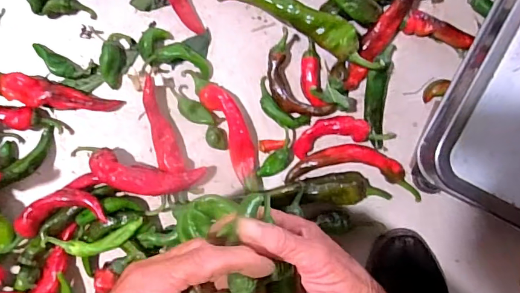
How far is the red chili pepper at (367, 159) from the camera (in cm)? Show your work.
Edges: (286, 176), (421, 198)
Real size: about 14.3 cm
Size in the image = sqrt((421 - 286)^2 + (198 - 176)^2) = 137 px
Focal length: about 410 px
Depth = focal length * real size / size in the image = 410 * 14.3 / 137 = 42.8 cm
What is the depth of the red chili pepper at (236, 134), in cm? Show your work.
Edges: (196, 76), (254, 191)
Real size: about 13.3 cm
Size in the image = sqrt((254 - 196)^2 + (191 - 76)^2) = 129 px
Depth = focal length * real size / size in the image = 410 * 13.3 / 129 = 42.3 cm
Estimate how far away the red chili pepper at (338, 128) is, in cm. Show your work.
Edges: (292, 147), (370, 124)
Real size: about 8.3 cm
Size in the image = sqrt((370 - 292)^2 + (147 - 124)^2) = 81 px
Depth = focal length * real size / size in the image = 410 * 8.3 / 81 = 42.0 cm
